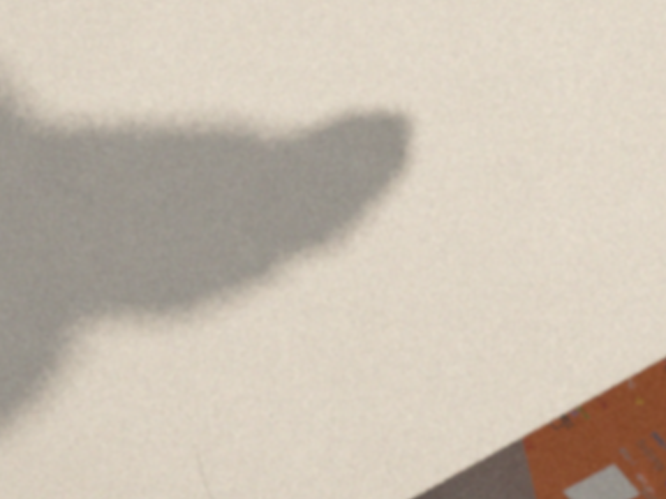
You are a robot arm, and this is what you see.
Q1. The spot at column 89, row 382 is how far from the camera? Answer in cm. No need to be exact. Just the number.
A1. 22

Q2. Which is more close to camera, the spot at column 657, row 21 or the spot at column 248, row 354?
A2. spot at column 657, row 21

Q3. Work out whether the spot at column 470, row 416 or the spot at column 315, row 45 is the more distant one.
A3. spot at column 470, row 416

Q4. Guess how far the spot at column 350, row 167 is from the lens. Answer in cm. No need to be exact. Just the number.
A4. 20

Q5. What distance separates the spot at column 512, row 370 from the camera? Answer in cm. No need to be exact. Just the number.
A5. 22

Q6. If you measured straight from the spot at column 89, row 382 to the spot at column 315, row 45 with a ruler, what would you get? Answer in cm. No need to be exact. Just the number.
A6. 8

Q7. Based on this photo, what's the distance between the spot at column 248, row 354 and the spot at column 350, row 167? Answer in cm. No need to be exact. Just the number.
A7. 4

